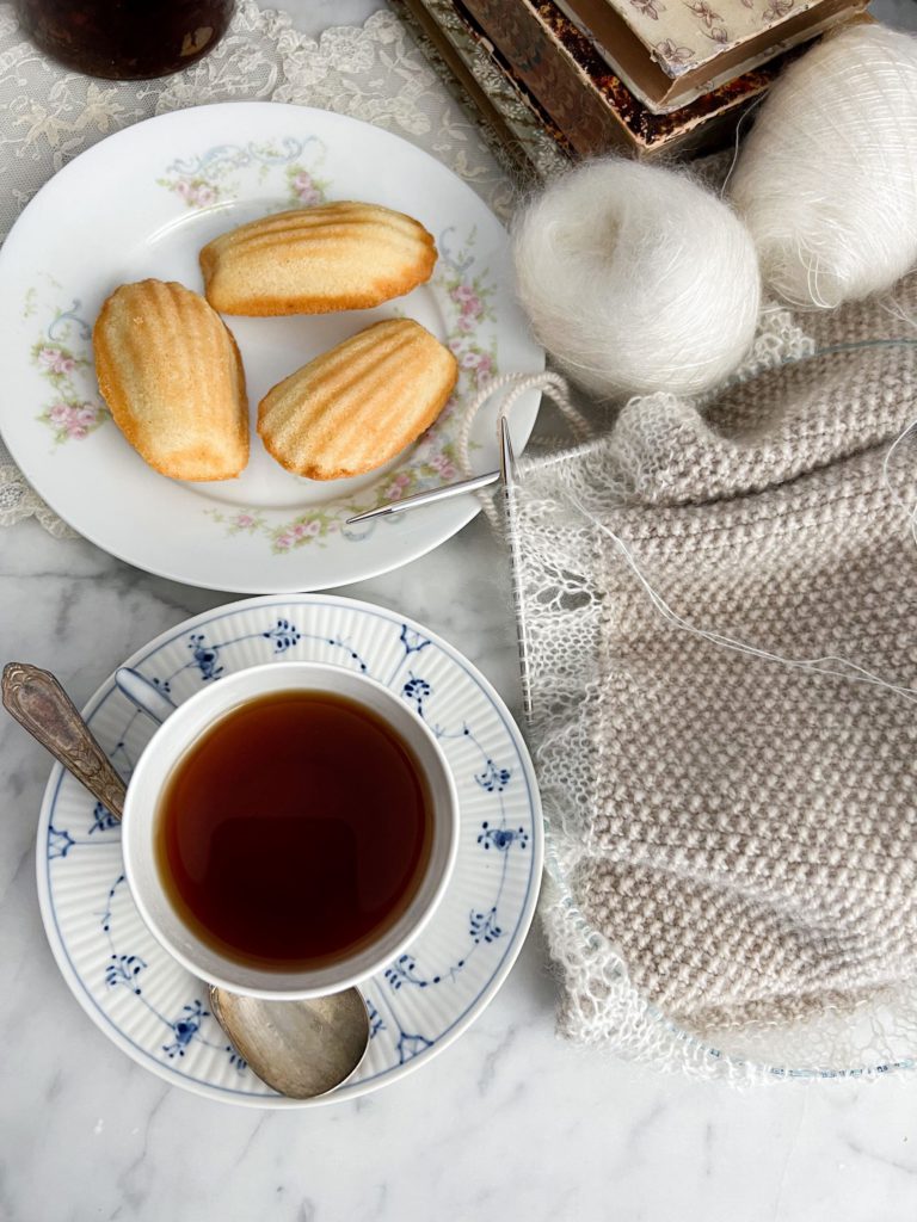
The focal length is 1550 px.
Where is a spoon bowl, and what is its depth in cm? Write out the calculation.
Position in the image: (296, 1037)
Edge pixels: (216, 1020), (364, 1051)
Apparent size = sqrt((364 - 216)**2 + (1051 - 1020)**2) = 151 px
Physical size ~ 4.3 cm
Distance = focal length * physical size / apparent size = 1550 * 4.3 / 151 = 44.1 cm
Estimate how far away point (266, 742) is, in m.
0.449
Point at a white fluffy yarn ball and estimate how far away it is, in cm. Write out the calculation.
Position in the image: (635, 281)
Edge pixels: (533, 202), (742, 358)
Apparent size = sqrt((742 - 533)**2 + (358 - 202)**2) = 261 px
Physical size ~ 7.9 cm
Distance = focal length * physical size / apparent size = 1550 * 7.9 / 261 = 46.9 cm
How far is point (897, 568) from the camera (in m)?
0.462
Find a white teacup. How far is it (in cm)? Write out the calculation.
Position in the image: (166, 767)
Edge pixels: (166, 949), (401, 699)
Apparent size = sqrt((401 - 166)**2 + (949 - 699)**2) = 343 px
Physical size ~ 9.3 cm
Distance = focal length * physical size / apparent size = 1550 * 9.3 / 343 = 42.0 cm
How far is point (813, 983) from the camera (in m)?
0.458
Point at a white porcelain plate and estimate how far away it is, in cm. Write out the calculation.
Position in the image: (416, 975)
Edge pixels: (63, 975), (518, 733)
Apparent size = sqrt((518 - 63)**2 + (975 - 733)**2) = 515 px
Physical size ~ 15.0 cm
Distance = focal length * physical size / apparent size = 1550 * 15.0 / 515 = 45.1 cm
